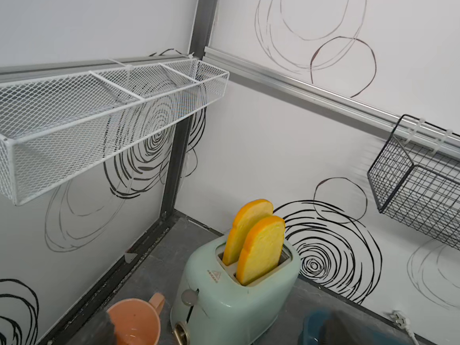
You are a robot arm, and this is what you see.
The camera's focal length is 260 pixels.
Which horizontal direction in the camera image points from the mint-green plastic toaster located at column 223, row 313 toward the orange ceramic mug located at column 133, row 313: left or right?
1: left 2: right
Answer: 1
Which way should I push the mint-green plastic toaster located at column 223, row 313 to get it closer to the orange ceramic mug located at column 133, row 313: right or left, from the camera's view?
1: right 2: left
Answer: 2
